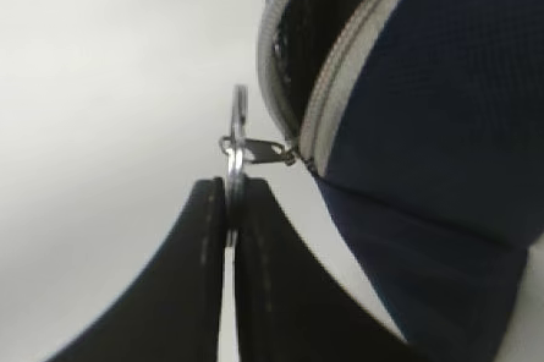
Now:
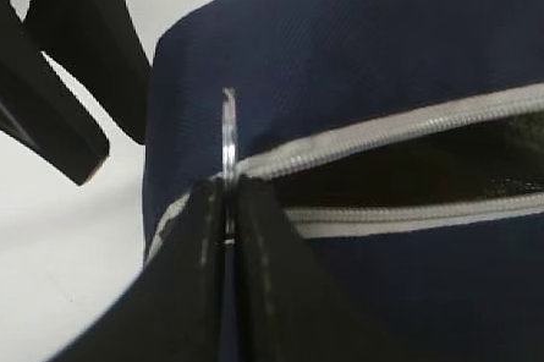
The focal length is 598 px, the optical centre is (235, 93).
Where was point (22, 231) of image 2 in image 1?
[131, 10]
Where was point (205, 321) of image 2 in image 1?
on the gripper
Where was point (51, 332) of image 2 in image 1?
[172, 106]
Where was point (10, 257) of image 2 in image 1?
[120, 35]
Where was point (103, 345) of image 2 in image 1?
on the gripper
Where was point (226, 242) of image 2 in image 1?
on the gripper
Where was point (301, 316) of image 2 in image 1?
on the gripper
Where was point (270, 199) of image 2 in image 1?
on the gripper
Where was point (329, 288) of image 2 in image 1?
on the gripper
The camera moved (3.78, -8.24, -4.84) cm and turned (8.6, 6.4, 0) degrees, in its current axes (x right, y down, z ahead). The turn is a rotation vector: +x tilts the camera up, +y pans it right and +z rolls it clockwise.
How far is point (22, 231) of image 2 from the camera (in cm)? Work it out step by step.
Match in image 1: (131, 10)
Lens distortion: small
Corrected for the turn = (131, 10) rotated by (-8.6, -6.4, 0) degrees = (62, 99)
Disparity in y = 99 - 231 = -132 px
Pixels from centre = 99 - 93 = 6 px
Depth = (focal length · move down - pixels from centre · move ahead) / disparity = (598 · (-8.24) - 6 · (-4.84)) / (-132) = (-4927.52 - (-29.04)) / (-132) = -4898.48 / (-132) = 37.1 cm
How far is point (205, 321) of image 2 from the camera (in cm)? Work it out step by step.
Match in image 1: it moves with the camera, so can't triangulate
Estimated depth ≈ 7.2 cm
